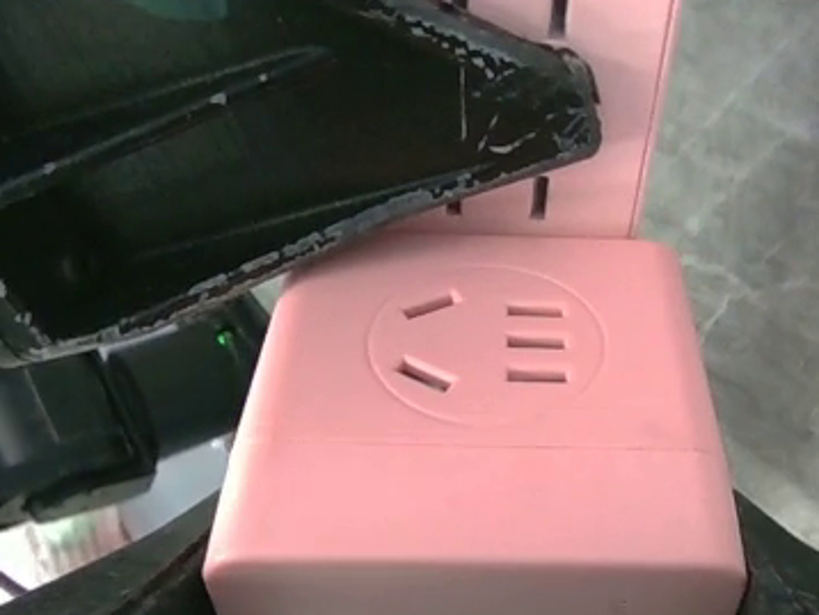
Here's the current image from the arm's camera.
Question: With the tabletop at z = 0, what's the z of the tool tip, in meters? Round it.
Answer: 0.10 m

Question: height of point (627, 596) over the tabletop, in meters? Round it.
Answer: 0.11 m

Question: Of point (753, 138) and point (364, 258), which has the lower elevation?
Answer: point (753, 138)

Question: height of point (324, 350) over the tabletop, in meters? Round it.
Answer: 0.12 m

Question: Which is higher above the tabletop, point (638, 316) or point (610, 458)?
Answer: point (610, 458)

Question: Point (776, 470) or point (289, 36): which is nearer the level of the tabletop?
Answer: point (776, 470)

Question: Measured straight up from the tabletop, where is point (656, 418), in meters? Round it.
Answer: 0.10 m

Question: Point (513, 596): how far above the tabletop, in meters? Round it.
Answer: 0.12 m

